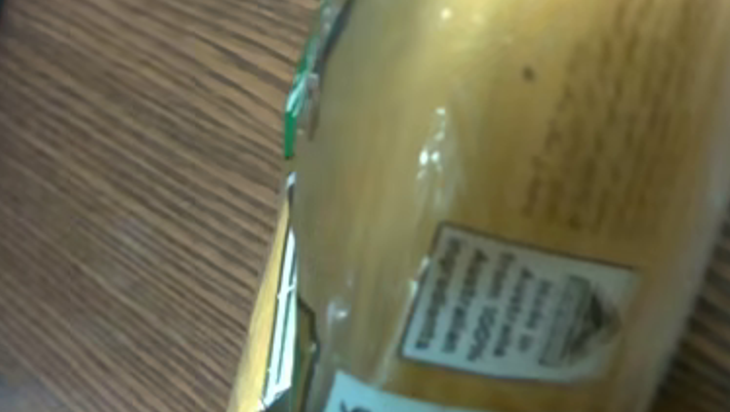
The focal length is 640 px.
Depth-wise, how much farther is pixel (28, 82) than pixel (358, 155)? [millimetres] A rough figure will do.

119 millimetres

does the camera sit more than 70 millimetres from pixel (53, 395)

yes

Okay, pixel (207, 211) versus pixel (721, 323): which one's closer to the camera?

pixel (721, 323)

